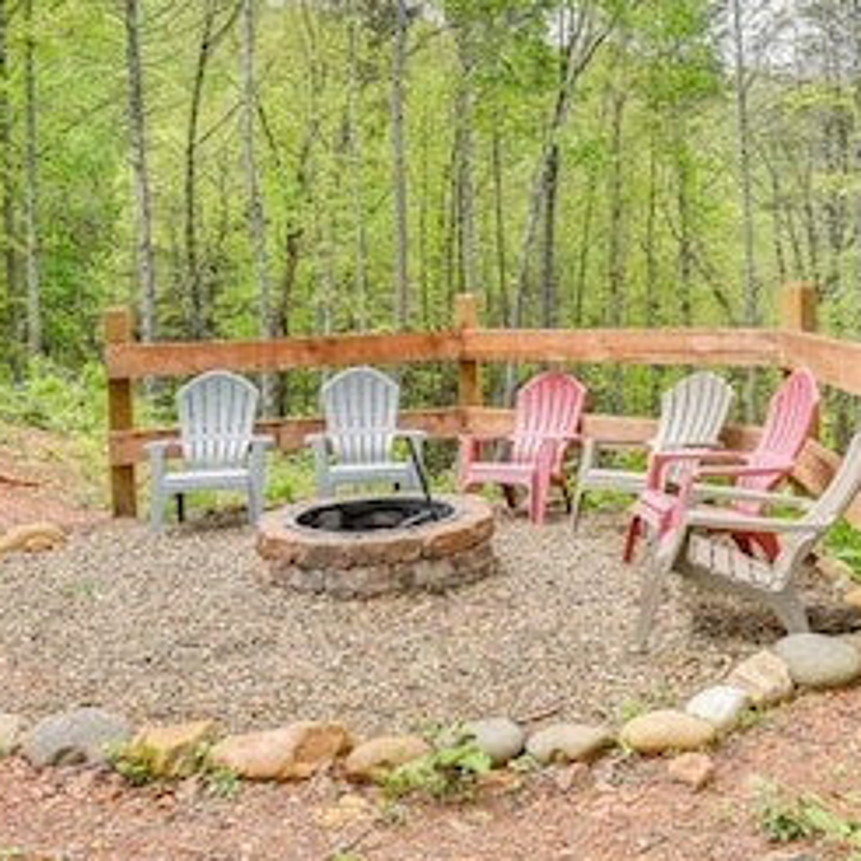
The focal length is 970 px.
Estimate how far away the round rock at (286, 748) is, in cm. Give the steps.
Edge pixels: (210, 768), (350, 740)
Real size ≈ 37.8 cm
Size in the image = √((350 − 210)² + (768 − 740)²) = 143 px
Depth = focal length × real size / size in the image = 970 × 37.8 / 143 = 256.4 cm
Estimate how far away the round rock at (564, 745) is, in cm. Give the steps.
Edge pixels: (525, 743), (613, 742)
Real size ≈ 23.4 cm
Size in the image = √((613 − 525)² + (743 − 742)²) = 88 px
Depth = focal length × real size / size in the image = 970 × 23.4 / 88 = 257.9 cm
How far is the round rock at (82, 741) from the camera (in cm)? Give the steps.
Edge pixels: (20, 740), (131, 732)
Real size ≈ 30.3 cm
Size in the image = √((131 − 20)² + (740 − 732)²) = 111 px
Depth = focal length × real size / size in the image = 970 × 30.3 / 111 = 264.8 cm
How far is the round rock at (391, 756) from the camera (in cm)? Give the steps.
Edge pixels: (341, 774), (423, 738)
Real size ≈ 23.3 cm
Size in the image = √((423 − 341)² + (774 − 738)²) = 90 px
Depth = focal length × real size / size in the image = 970 × 23.3 / 90 = 251.1 cm
